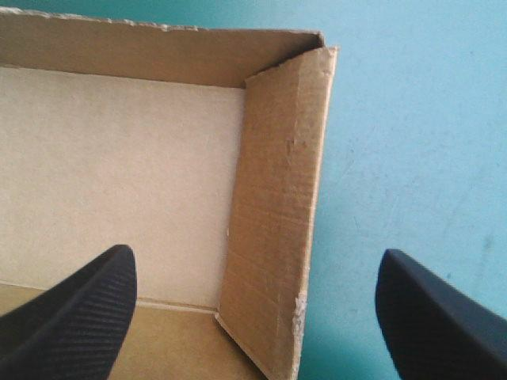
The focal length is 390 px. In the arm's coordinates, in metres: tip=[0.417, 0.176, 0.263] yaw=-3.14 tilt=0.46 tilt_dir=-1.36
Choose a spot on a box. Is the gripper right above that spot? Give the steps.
Box: pixel (164, 140)
Going straight down, the gripper lands at: (276, 233)
Offset right in the image ~ -0.088 m
Offset up in the image ~ 0.070 m
Image right, in the arm's axes = (cos(yaw), sin(yaw)) = (cos(-3.14), sin(-3.14)) = (-1.000, -0.002)
Image up, in the arm's axes = (-sin(yaw), cos(yaw)) = (0.002, -1.000)
Move = offset right * image right + offset up * image up = -0.088 * (-1.000, -0.002) + 0.070 * (0.002, -1.000) = (0.088, -0.070) m
New position = tip + move = (0.417, 0.176) + (0.088, -0.070) = (0.505, 0.106) m
Length of the move = sqrt(0.088**2 + (-0.070)**2) = 0.112 m
Lined up (within 0.02 m)? 0.112 >= 0.02, so no
